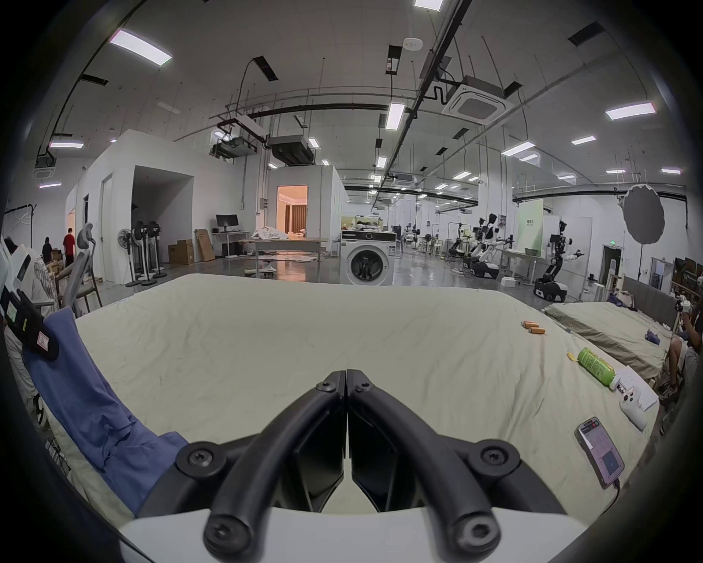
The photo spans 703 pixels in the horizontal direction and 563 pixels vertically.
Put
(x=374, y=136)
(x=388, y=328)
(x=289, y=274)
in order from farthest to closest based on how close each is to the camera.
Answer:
(x=374, y=136) > (x=289, y=274) > (x=388, y=328)

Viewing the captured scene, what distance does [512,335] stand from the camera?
21.22 inches

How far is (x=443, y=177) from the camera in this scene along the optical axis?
7.506m

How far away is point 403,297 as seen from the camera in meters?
0.895

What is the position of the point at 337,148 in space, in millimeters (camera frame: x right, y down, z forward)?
(-651, -6042, 8190)

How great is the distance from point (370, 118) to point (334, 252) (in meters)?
5.283

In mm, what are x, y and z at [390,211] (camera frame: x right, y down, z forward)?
(1531, -2806, 7915)

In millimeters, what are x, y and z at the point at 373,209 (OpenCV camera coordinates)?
(870, -2883, 7928)

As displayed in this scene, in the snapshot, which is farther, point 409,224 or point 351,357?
point 409,224

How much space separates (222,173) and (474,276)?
7.685 m

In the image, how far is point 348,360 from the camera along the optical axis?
1.465 feet

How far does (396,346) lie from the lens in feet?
1.660

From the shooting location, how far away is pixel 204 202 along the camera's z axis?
14.978 feet

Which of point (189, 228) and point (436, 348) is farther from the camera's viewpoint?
point (189, 228)

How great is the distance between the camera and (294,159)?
5.837 m

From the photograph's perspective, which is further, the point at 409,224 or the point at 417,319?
the point at 409,224

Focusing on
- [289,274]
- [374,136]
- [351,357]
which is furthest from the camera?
[374,136]

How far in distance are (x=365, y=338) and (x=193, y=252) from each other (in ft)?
18.872

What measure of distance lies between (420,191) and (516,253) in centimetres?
512.3

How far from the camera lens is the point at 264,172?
19.832 ft

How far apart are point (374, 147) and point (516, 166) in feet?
21.916

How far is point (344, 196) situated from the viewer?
7815mm

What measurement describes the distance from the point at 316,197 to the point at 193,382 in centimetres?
706.5
